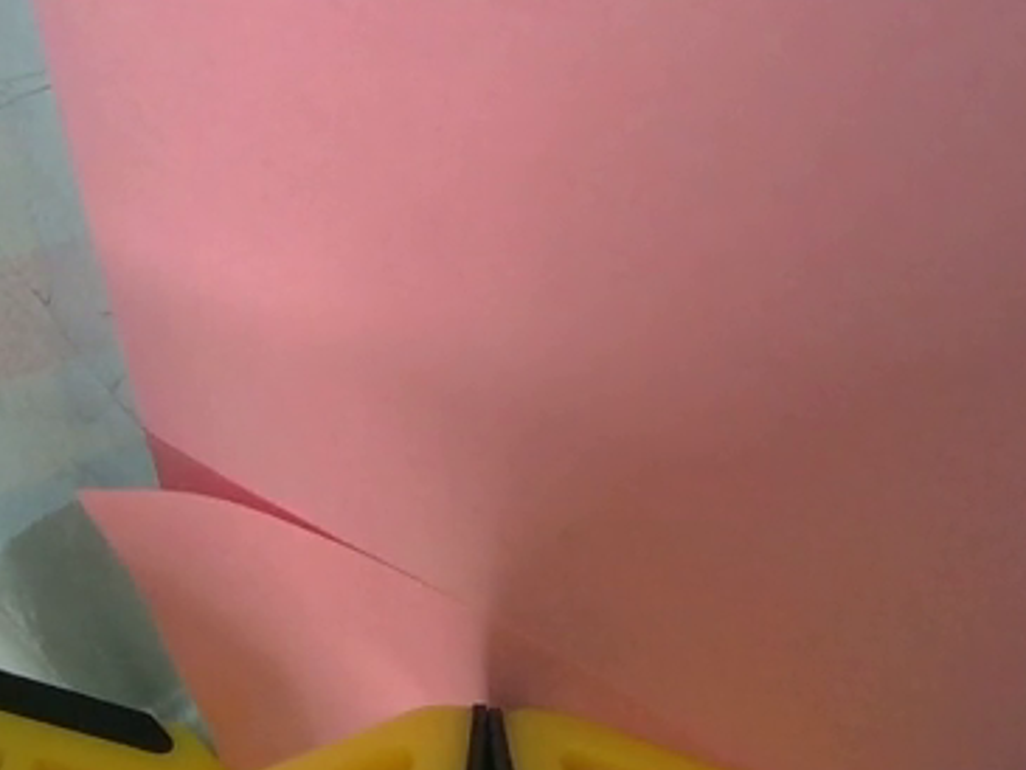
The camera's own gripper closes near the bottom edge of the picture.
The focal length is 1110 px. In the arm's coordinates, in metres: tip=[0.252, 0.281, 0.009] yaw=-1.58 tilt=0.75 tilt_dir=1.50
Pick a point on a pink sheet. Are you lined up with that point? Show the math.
Pink sheet: pixel (735, 158)
Going straight down, the gripper lands at: (507, 749)
Gap right in the picture ≈ 0.019 m
Gap up in the picture ≈ 0.054 m
Picture right, in the arm's axes = (cos(yaw), sin(yaw)) = (cos(-1.58), sin(-1.58)) = (-0.009, -1.000)
Picture up, in the arm's axes = (-sin(yaw), cos(yaw)) = (1.000, -0.009)
Move = gap right × picture right + gap up × picture up = 0.019 × (-0.009, -1.000) + 0.054 × (1.000, -0.009) = (0.054, -0.019) m
New position = tip + move = (0.252, 0.281) + (0.054, -0.019) = (0.306, 0.262) m
Distance to move = √(0.054² + (-0.019)²) = 0.057 m
Lined up (within 0.02 m)? 0.057 ≥ 0.02, so no
